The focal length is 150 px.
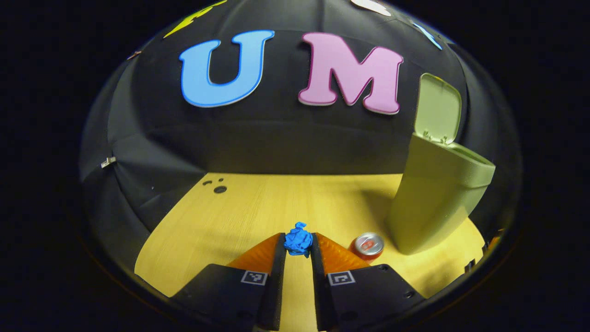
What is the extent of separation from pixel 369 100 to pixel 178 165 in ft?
2.728

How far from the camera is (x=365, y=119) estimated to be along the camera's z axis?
0.433m

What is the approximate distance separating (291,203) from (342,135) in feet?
1.023

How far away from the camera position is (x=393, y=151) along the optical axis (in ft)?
1.668

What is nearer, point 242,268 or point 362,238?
point 242,268

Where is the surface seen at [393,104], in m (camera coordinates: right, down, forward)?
(0.340, -0.262, 0.382)

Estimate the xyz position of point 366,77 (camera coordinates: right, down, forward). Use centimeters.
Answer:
(22.5, -33.5, 33.8)

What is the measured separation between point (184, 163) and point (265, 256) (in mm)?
676

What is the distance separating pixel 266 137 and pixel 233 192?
255mm

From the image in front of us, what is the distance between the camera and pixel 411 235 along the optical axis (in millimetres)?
222

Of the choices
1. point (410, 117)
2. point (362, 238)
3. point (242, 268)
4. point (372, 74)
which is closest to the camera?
point (242, 268)

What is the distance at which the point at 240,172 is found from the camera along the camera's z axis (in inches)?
23.49

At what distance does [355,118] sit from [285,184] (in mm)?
375

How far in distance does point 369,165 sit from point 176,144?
0.831 meters

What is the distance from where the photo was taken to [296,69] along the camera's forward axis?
34.2 centimetres

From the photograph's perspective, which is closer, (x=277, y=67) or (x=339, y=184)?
(x=277, y=67)

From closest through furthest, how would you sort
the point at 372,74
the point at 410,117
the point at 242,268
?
1. the point at 242,268
2. the point at 372,74
3. the point at 410,117

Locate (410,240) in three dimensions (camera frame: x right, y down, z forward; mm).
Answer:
(258, 178, 220)

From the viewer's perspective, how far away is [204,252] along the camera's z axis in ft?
0.825

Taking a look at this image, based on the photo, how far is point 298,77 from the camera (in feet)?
1.180

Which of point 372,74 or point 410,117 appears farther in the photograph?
point 410,117

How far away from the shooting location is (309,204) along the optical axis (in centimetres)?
45.5

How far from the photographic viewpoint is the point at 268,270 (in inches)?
2.80
